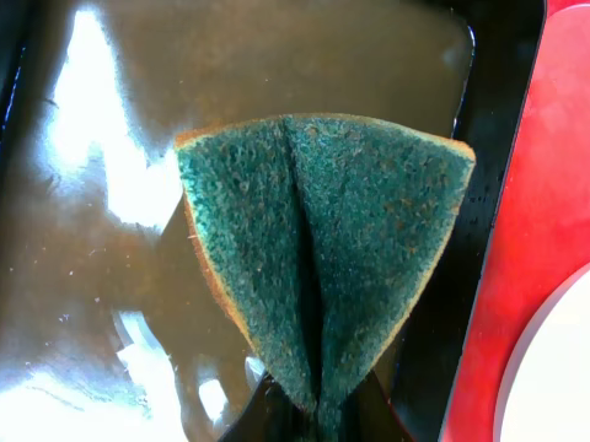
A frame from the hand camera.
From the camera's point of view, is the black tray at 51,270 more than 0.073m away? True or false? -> True
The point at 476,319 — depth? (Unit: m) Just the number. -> 0.170
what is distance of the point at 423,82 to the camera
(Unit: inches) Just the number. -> 6.5
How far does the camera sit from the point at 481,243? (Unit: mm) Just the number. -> 136
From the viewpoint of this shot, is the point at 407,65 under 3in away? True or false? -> False
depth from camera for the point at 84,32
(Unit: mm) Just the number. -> 161
